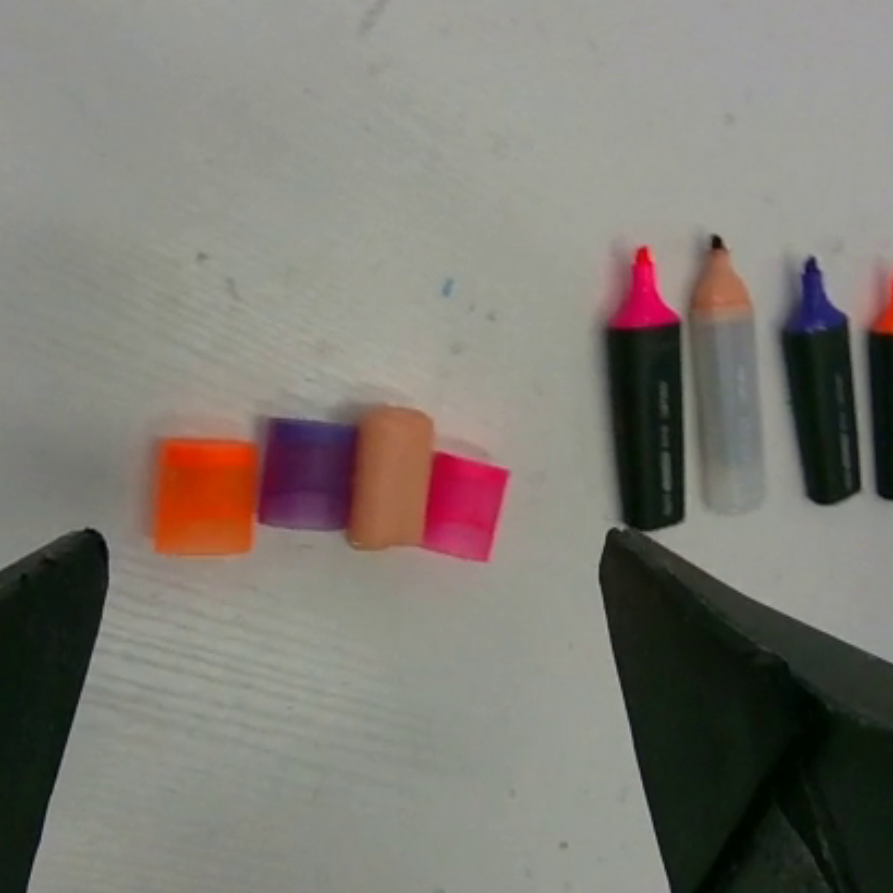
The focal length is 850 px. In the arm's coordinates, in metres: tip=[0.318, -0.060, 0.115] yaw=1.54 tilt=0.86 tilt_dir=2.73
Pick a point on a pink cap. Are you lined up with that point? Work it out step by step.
Pink cap: pixel (465, 493)
Where the gripper would land, going straight down: (241, 471)
Error right in the image ≈ 0.070 m
Error up in the image ≈ -0.010 m
Image right, in the arm's axes = (cos(yaw), sin(yaw)) = (cos(1.54), sin(1.54)) = (0.031, 1.000)
Image up, in the arm's axes = (-sin(yaw), cos(yaw)) = (-1.000, 0.031)
Move = error right * image right + error up * image up = 0.070 * (0.031, 1.000) + (-0.010) * (-1.000, 0.031) = (0.012, 0.070) m
Target = tip + move = (0.318, -0.060) + (0.012, 0.070) = (0.330, 0.010) m
Distance to move = sqrt(0.012^2 + 0.070^2) = 0.071 m
Lined up (within 0.02 m)? 0.071 >= 0.02, so no
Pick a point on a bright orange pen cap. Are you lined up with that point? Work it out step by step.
Bright orange pen cap: pixel (208, 478)
Where the gripper would land, going straight down: (241, 471)
Error right in the image ≈ -0.009 m
Error up in the image ≈ -0.001 m
Image right, in the arm's axes = (cos(yaw), sin(yaw)) = (cos(1.54), sin(1.54)) = (0.031, 1.000)
Image up, in the arm's axes = (-sin(yaw), cos(yaw)) = (-1.000, 0.031)
Move = error right * image right + error up * image up = -0.009 * (0.031, 1.000) + (-0.001) * (-1.000, 0.031) = (0.001, -0.009) m
Target = tip + move = (0.318, -0.060) + (0.001, -0.009) = (0.319, -0.069) m
Distance to move = sqrt(0.001^2 + (-0.009)^2) = 0.009 m
Lined up (within 0.02 m)? 0.009 < 0.02, so yes
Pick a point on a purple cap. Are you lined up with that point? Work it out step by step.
Purple cap: pixel (308, 462)
Where the gripper would land, going straight down: (241, 471)
Error right in the image ≈ 0.020 m
Error up in the image ≈ 0.002 m
Image right, in the arm's axes = (cos(yaw), sin(yaw)) = (cos(1.54), sin(1.54)) = (0.031, 1.000)
Image up, in the arm's axes = (-sin(yaw), cos(yaw)) = (-1.000, 0.031)
Move = error right * image right + error up * image up = 0.020 * (0.031, 1.000) + 0.002 * (-1.000, 0.031) = (-0.001, 0.020) m
Target = tip + move = (0.318, -0.060) + (-0.001, 0.020) = (0.317, -0.040) m
Distance to move = sqrt((-0.001)^2 + 0.020^2) = 0.02002 m
Lined up (within 0.02 m)? 0.02002 >= 0.02, so no
